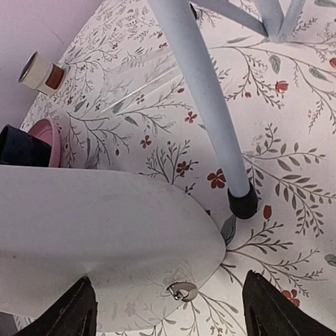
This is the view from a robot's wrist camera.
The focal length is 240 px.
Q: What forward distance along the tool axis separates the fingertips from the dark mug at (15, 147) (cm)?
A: 21.7
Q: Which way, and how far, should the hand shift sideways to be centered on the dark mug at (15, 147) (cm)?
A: 21.7 left
